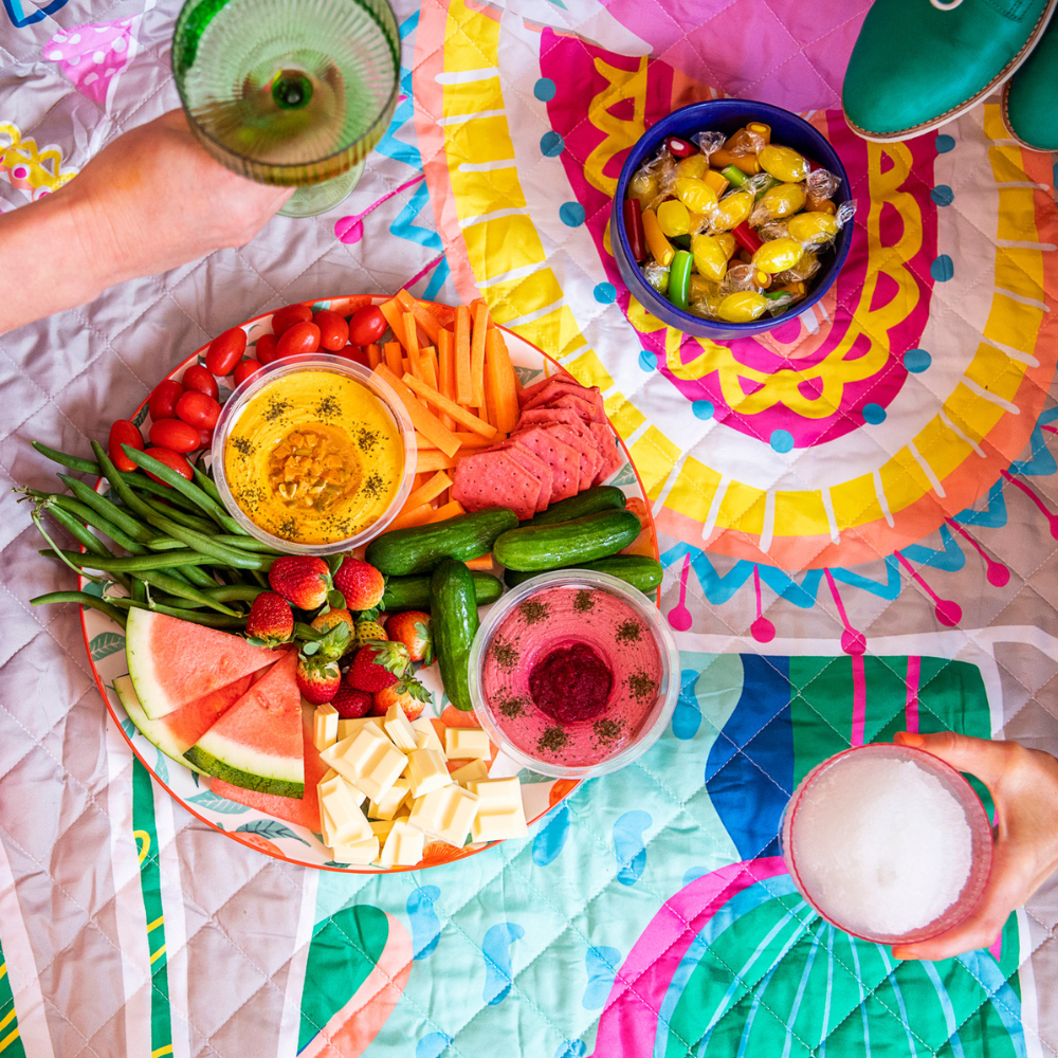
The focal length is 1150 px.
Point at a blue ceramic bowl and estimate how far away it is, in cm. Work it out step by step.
Position in the image: (728, 125)
Edges: (679, 330), (768, 104)
Apparent size = √((768 - 679)² + (330 - 104)²) = 243 px
Physical size ≈ 14.3 cm
Depth = focal length · physical size / apparent size = 1150 · 14.3 / 243 = 67.7 cm
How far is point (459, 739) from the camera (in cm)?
63.5
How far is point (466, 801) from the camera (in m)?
0.617
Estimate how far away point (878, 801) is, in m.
0.594
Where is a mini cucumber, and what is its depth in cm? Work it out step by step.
Position in the image: (453, 627)
Edges: (450, 559), (458, 708)
Apparent size = √((458 - 450)² + (708 - 559)²) = 149 px
Physical size ≈ 8.2 cm
Depth = focal length · physical size / apparent size = 1150 · 8.2 / 149 = 63.3 cm
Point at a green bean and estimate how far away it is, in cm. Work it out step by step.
Position in the image: (175, 528)
Edges: (92, 448), (266, 568)
Apparent size = √((266 - 92)² + (568 - 448)²) = 211 px
Physical size ≈ 11.6 cm
Depth = focal length · physical size / apparent size = 1150 · 11.6 / 211 = 63.2 cm
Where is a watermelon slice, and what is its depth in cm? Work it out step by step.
Position in the image: (182, 717)
Edges: (137, 726), (266, 671)
Apparent size = √((266 - 137)² + (726 - 671)²) = 140 px
Physical size ≈ 7.6 cm
Depth = focal length · physical size / apparent size = 1150 · 7.6 / 140 = 62.4 cm
